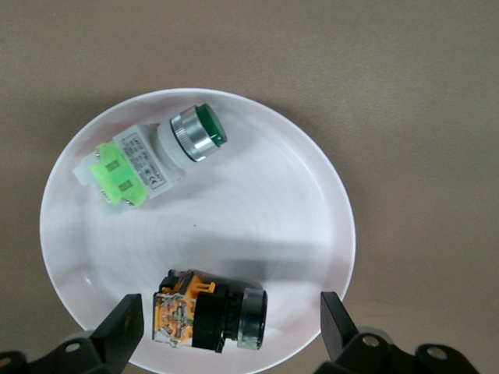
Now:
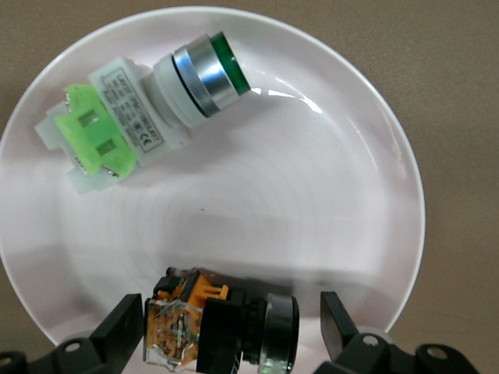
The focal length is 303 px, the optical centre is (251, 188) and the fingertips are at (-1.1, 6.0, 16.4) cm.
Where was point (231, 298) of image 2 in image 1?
[217, 292]
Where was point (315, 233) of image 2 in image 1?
[279, 239]
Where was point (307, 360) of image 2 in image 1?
[277, 340]
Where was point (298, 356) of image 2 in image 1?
[267, 334]
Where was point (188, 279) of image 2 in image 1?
[185, 278]
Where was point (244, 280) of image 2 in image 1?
[227, 277]
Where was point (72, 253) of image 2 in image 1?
[97, 259]
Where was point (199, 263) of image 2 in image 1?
[193, 266]
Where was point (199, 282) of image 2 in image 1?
[193, 280]
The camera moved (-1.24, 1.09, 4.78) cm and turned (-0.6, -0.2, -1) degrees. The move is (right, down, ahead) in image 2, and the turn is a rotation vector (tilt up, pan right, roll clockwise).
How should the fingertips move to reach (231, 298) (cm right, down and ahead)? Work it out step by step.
In image 1: (217, 292)
Lens distortion: small
Corrected for the turn = (217, 292) rotated by (0.6, 0.2, 1) degrees = (216, 288)
Parallax in x = 216 - 231 = -15 px
Pixels from centre = 216 - 251 = -35 px
Depth = (focal length × move right - pixels from centre × move ahead) / parallax = (303 × (-1.24) - (-35) × 4.78) / (-15) = (-375.72 - (-167.3)) / (-15) = -208.42 / (-15) = 13.9 cm
Right of the camera = (x - centre x) × depth / focal length = (231 - 251) × 13.9 / 303 = -0.9 cm
Down from the camera = (y - centre y) × depth / focal length = (298 - 188) × 13.9 / 303 = 5.0 cm
Offset = (right, down, depth) - fingertips = (-0.9, 5.0, 13.9) - (-1.1, 6.0, 16.4) = (0.2, -1.0, -2.5) cm
Would closing now pinch that exact spot? maybe
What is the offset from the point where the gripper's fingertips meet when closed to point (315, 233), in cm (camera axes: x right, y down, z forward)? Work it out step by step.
In image 1: (279, 239)
Lens distortion: small
Corrected for the turn = (279, 239) rotated by (0.6, 0.2, 1) degrees = (279, 236)
Parallax in x = 279 - 315 = -36 px
Pixels from centre = 279 - 251 = 28 px
Depth = (focal length × move right - pixels from centre × move ahead) / parallax = (303 × (-1.24) - 28 × 4.78) / (-36) = (-375.72 - 133.84) / (-36) = -509.56 / (-36) = 14.2 cm
Right of the camera = (x - centre x) × depth / focal length = (315 - 251) × 14.2 / 303 = 3.0 cm
Down from the camera = (y - centre y) × depth / focal length = (233 - 188) × 14.2 / 303 = 2.1 cm
Offset = (right, down, depth) - fingertips = (3.0, 2.1, 14.2) - (-1.1, 6.0, 16.4) = (4.1, -3.9, -2.2) cm
Would closing now pinch that exact spot? no
